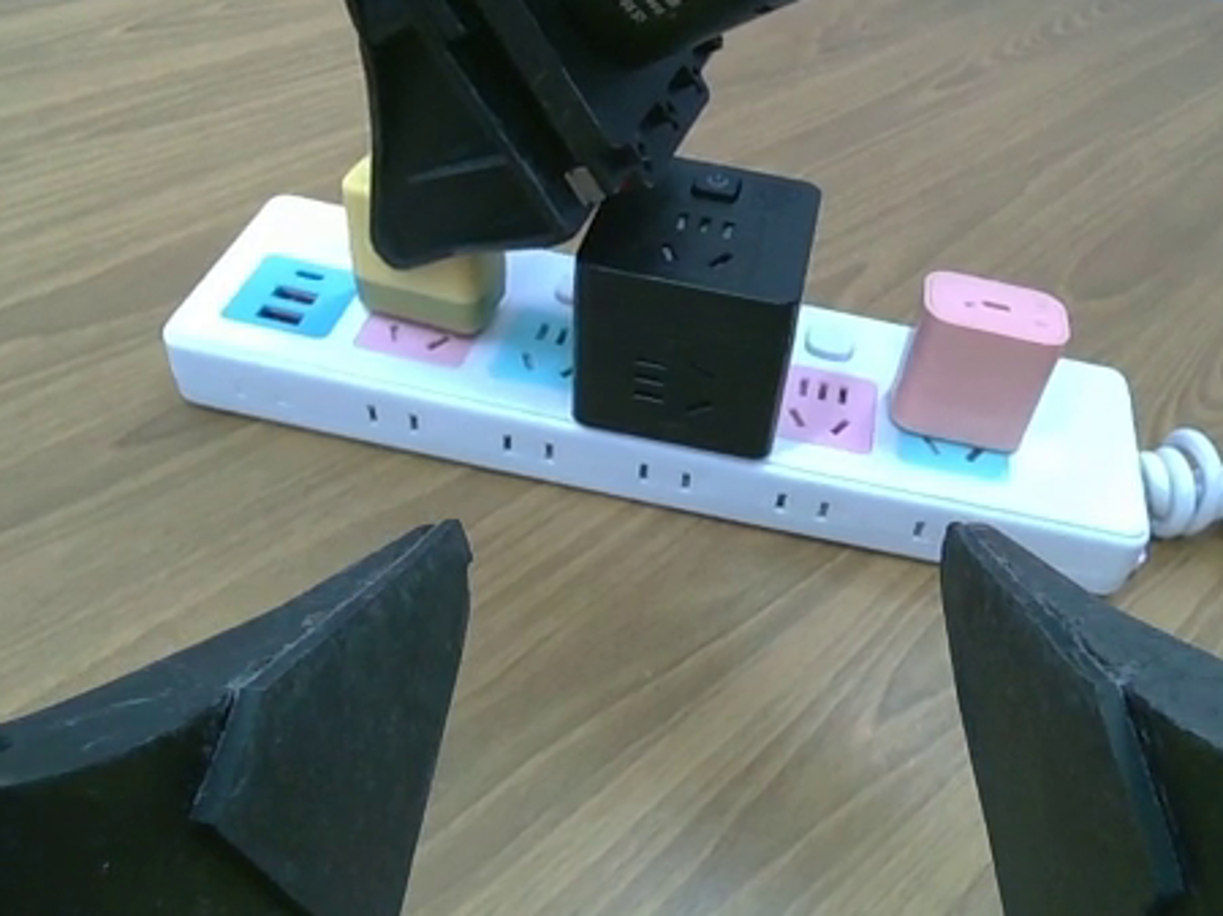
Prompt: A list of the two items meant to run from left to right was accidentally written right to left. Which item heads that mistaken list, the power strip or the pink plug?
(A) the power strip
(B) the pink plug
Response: (B)

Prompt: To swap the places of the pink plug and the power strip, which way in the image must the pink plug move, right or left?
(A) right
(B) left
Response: (B)

